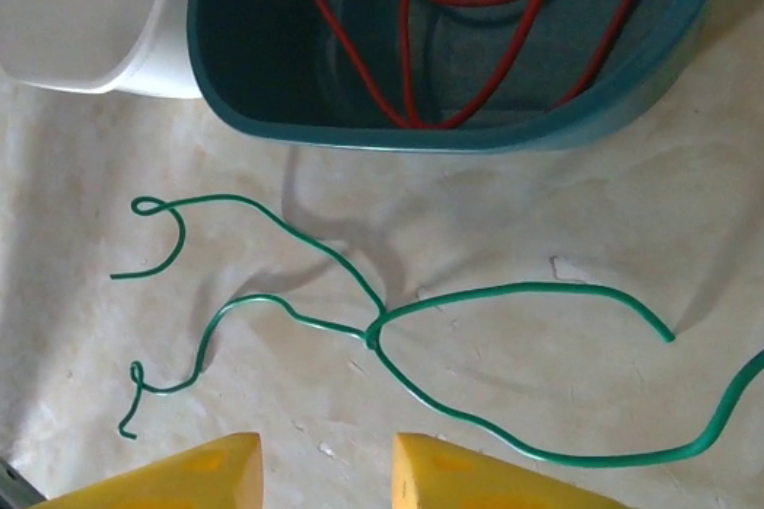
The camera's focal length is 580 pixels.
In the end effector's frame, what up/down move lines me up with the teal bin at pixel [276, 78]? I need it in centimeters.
Up 3.4 centimeters.
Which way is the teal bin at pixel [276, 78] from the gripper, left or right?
Left.
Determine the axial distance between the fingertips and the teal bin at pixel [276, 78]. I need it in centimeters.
16.0 centimeters.
